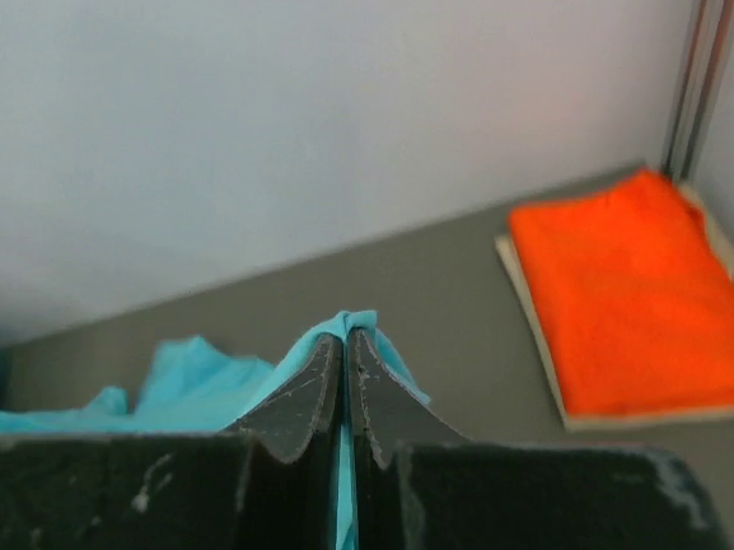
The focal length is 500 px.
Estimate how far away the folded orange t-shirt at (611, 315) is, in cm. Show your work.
Physical span ≈ 17.6 cm
Opposite edges: (546, 335), (730, 281)
Span in pixels = √((730 - 546)² + (335 - 281)²) = 192 px
Distance = focal length · physical span / span in pixels = 500 · 17.6 / 192 = 45.8 cm
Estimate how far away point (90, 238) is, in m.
0.639
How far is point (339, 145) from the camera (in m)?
0.572
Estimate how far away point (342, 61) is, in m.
0.496
